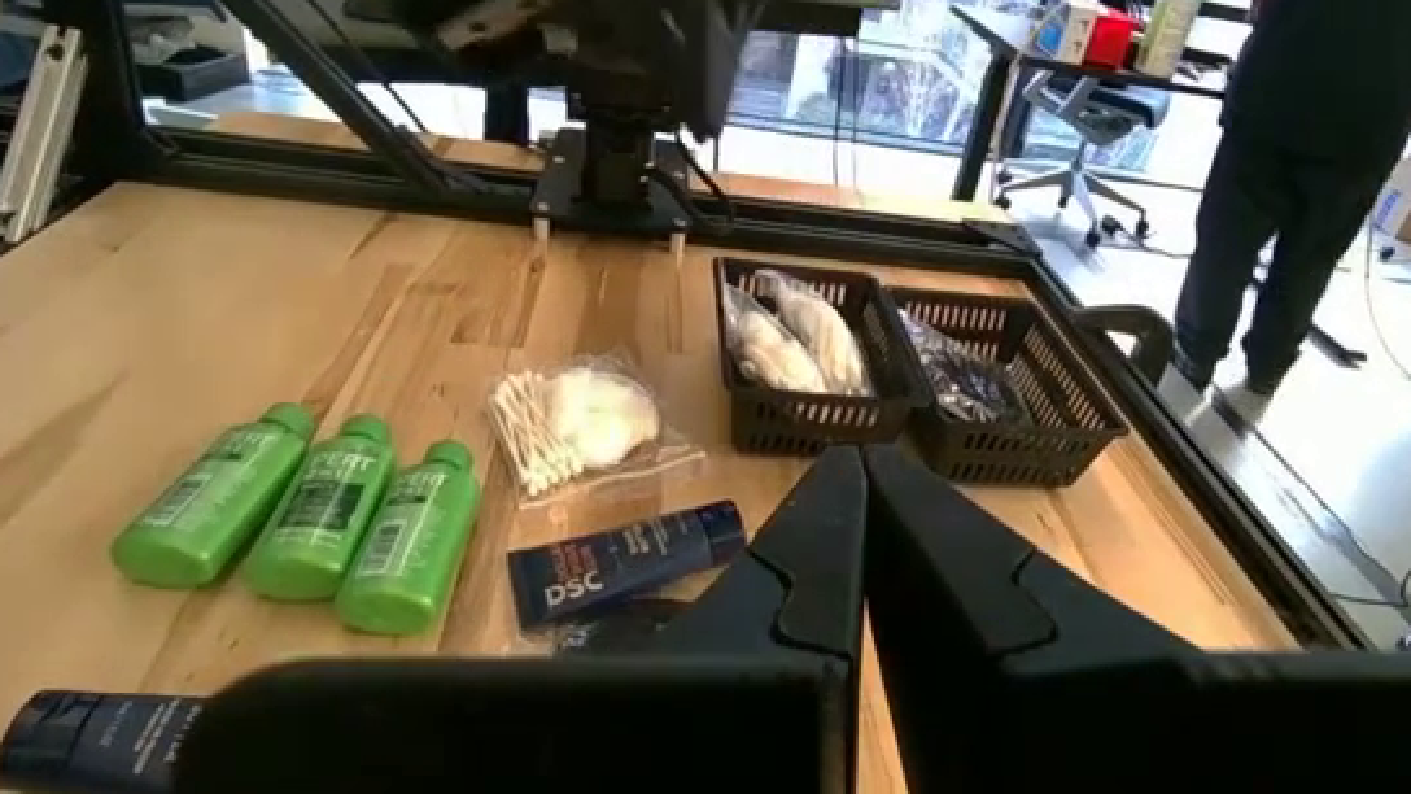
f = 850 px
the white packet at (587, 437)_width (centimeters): 8.5
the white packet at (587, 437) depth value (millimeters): 434
